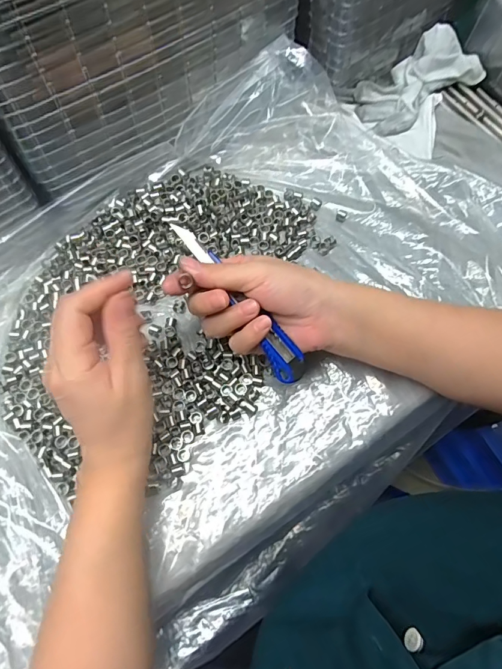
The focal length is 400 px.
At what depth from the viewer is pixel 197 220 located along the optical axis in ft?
1.27

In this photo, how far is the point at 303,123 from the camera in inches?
16.51

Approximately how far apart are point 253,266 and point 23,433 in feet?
0.75

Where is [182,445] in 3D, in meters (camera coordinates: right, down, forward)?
(-0.055, 0.089, 0.326)

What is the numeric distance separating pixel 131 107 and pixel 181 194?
83 mm

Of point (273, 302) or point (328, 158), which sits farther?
point (328, 158)

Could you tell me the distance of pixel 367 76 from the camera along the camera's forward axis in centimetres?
43.8

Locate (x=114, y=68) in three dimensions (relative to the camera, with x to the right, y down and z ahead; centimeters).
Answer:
(-10.4, -20.4, 31.1)

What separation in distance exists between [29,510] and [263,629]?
0.621ft

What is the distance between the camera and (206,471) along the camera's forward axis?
1.057 feet

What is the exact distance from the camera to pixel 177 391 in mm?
339

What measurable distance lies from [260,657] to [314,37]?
52.8cm

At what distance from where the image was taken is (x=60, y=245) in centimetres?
38.4

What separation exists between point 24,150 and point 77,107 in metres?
0.05

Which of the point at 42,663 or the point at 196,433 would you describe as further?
the point at 196,433

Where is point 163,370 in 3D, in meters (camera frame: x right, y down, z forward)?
(-0.075, 0.031, 0.346)

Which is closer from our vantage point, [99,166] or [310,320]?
[310,320]

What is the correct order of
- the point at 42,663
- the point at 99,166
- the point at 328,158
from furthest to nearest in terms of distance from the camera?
the point at 328,158
the point at 99,166
the point at 42,663

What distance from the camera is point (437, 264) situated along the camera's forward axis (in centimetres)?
38.3

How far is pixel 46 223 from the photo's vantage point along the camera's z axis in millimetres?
378

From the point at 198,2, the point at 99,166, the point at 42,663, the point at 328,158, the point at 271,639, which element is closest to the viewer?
the point at 42,663

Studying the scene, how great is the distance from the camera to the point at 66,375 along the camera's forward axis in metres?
0.23

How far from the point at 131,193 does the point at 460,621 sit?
41.0cm
